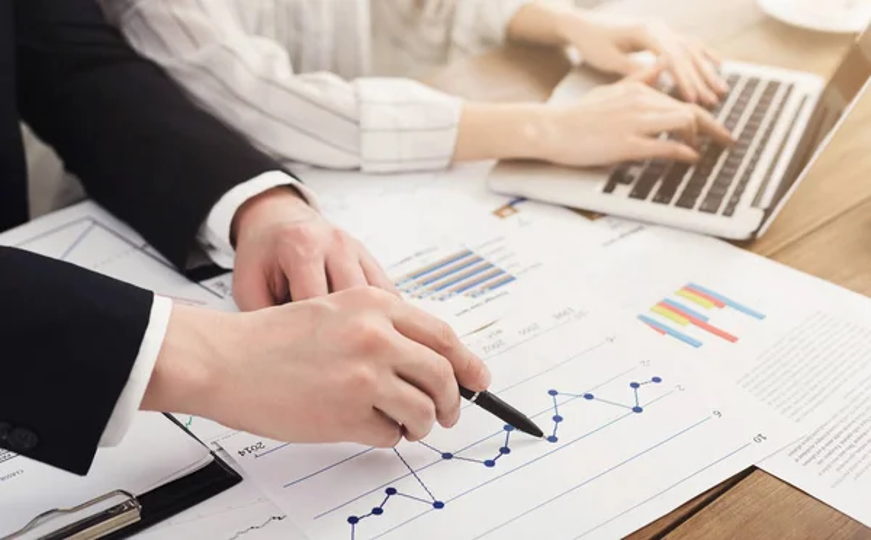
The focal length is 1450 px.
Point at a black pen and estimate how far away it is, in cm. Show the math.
Position in the image: (503, 411)
Opposite edges: (460, 386), (543, 434)
Size in pixels = sqrt((543 - 460)**2 + (434 - 386)**2) = 96 px
True size ~ 5.3 cm
Depth = focal length * true size / size in pixels = 1450 * 5.3 / 96 = 80.1 cm
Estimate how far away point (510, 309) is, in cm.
90.4
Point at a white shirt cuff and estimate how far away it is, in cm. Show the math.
Position in the image: (140, 373)
Opposite edges: (111, 444), (167, 298)
Size in pixels = sqrt((167 - 111)**2 + (444 - 298)**2) = 156 px
True size ~ 8.2 cm
Depth = focal length * true size / size in pixels = 1450 * 8.2 / 156 = 76.2 cm
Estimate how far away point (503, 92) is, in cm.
120.6
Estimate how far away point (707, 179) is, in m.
1.03
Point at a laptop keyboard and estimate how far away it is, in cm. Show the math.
Position in the image: (714, 160)
Opposite edges: (638, 199), (791, 92)
Size in pixels = sqrt((791 - 638)**2 + (199 - 92)**2) = 187 px
True size ~ 13.6 cm
Depth = focal length * true size / size in pixels = 1450 * 13.6 / 187 = 105.5 cm
